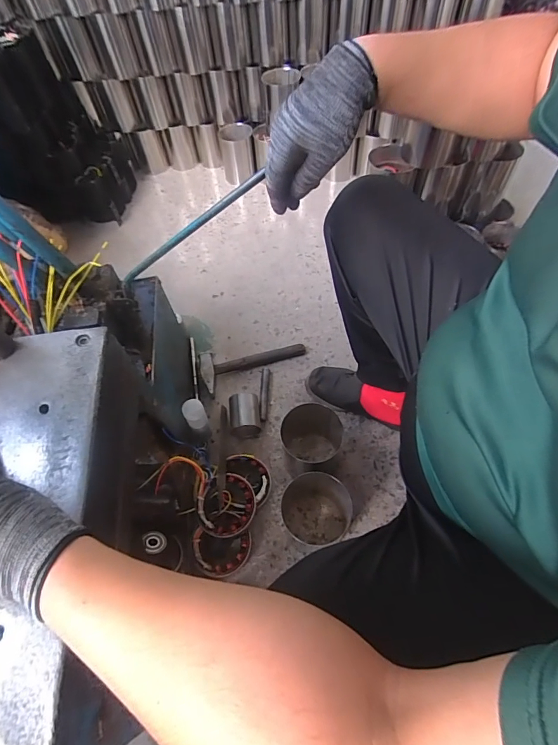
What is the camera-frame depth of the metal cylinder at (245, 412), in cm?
88.1
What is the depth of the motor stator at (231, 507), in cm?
74.5
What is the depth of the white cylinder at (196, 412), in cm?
83.6
